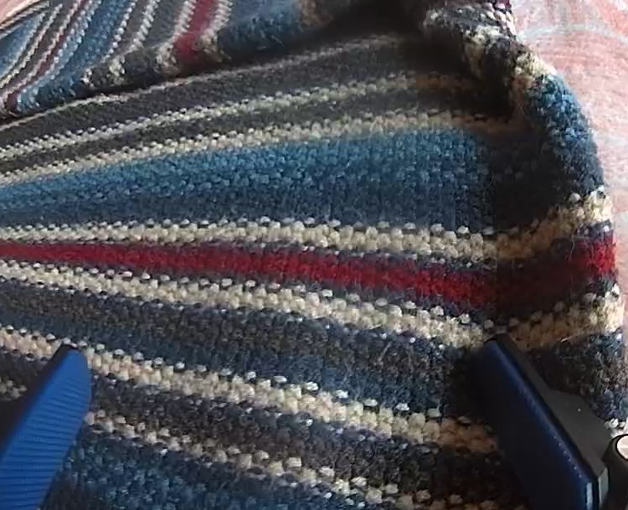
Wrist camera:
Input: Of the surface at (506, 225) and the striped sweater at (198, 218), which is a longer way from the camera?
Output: It's the striped sweater at (198, 218).
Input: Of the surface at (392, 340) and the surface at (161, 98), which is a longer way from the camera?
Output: It's the surface at (161, 98).
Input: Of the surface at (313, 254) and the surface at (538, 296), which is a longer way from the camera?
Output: It's the surface at (313, 254).
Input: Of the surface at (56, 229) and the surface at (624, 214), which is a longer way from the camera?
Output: It's the surface at (56, 229).
